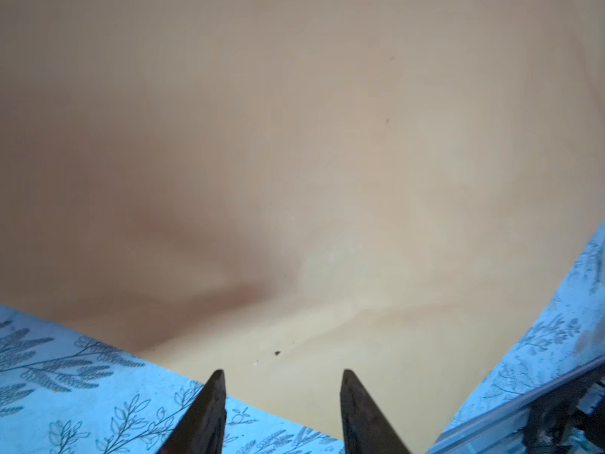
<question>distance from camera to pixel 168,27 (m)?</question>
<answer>0.088</answer>
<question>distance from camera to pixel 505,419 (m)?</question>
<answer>0.261</answer>
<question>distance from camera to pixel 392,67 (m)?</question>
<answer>0.126</answer>
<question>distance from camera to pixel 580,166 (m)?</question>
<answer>0.211</answer>
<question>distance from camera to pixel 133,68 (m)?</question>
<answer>0.086</answer>
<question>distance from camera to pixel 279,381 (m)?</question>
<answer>0.139</answer>
